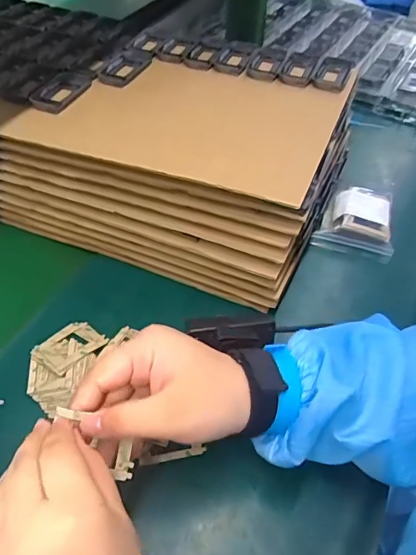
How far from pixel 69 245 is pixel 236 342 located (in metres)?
0.281

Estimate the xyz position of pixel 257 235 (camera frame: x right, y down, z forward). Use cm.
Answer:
(4.6, -3.8, 43.9)

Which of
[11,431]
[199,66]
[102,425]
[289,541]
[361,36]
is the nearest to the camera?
[102,425]

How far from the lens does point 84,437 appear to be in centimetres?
28.7

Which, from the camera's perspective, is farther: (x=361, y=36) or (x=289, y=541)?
(x=361, y=36)

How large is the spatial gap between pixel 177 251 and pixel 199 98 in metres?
0.214

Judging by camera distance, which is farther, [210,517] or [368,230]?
[368,230]

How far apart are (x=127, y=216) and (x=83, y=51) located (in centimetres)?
25.5

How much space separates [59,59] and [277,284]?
0.382 m

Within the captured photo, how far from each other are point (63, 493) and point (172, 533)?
146mm

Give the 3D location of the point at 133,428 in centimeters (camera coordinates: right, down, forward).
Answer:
(-4.5, 9.0, 27.4)

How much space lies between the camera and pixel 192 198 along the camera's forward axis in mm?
446

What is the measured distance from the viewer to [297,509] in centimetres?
35.0

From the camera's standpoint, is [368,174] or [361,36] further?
[361,36]

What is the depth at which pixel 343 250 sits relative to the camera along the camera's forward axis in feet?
1.794

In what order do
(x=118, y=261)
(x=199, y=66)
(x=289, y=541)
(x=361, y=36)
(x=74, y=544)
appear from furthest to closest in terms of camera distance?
(x=361, y=36), (x=199, y=66), (x=118, y=261), (x=289, y=541), (x=74, y=544)

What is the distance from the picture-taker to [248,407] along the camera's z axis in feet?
0.976

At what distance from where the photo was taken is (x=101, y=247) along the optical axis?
521 millimetres

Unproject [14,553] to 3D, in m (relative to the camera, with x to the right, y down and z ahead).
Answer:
(-0.088, 0.125, 0.204)

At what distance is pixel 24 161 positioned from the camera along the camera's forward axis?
1.616 feet

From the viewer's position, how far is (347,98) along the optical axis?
0.548 metres

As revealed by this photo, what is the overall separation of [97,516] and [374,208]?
1.534ft

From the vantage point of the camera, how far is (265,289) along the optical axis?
45.9 centimetres
